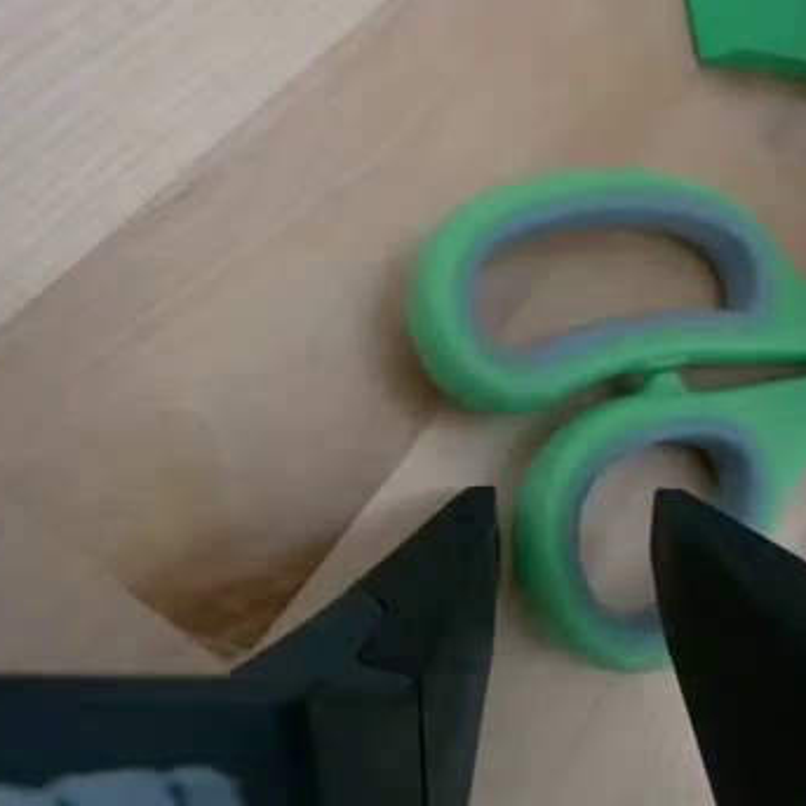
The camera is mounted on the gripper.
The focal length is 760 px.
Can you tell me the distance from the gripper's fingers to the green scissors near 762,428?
3.7 centimetres

